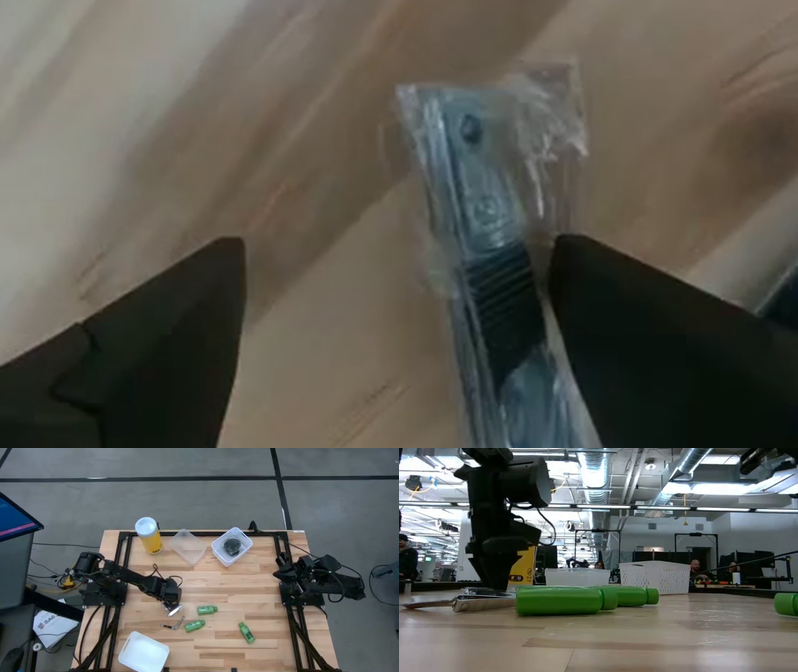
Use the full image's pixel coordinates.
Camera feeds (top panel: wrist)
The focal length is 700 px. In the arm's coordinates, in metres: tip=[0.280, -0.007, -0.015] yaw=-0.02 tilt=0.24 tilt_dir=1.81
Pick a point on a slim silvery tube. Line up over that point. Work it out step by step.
Slim silvery tube: pixel (486, 215)
Where the gripper would land: (412, 262)
Offset right in the image ≈ 0.011 m
Offset up in the image ≈ 0.009 m
Image right, in the arm's axes = (cos(yaw), sin(yaw)) = (cos(-0.02), sin(-0.02)) = (1.000, -0.020)
Image up, in the arm's axes = (-sin(yaw), cos(yaw)) = (0.020, 1.000)
Move = offset right × image right + offset up × image up = 0.011 × (1.000, -0.020) + 0.009 × (0.020, 1.000) = (0.011, 0.009) m
Goal = tip + move = (0.280, -0.007) + (0.011, 0.009) = (0.291, 0.002) m
Distance to move = √(0.011² + 0.009²) = 0.014 m
Already lined up (within 0.02 m)? 0.014 < 0.02, so yes
